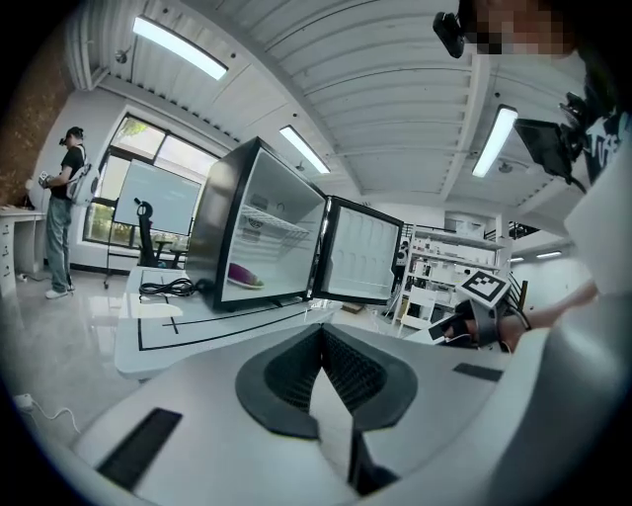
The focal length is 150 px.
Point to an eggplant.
(x=244, y=276)

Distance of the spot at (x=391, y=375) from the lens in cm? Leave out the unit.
4.8

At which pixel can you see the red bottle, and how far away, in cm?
No red bottle in this image

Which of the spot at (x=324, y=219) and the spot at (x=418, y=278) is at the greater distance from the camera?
spot at (x=418, y=278)

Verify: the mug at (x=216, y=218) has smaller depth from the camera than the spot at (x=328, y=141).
No mug visible

